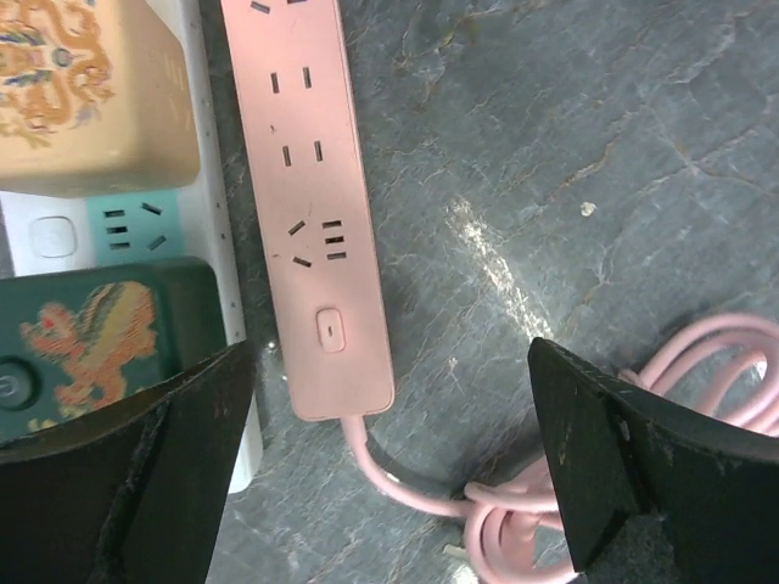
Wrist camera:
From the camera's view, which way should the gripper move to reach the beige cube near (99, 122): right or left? left
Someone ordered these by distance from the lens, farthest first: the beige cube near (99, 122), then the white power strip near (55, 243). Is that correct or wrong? wrong
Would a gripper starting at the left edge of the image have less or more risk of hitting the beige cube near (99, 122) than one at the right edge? more
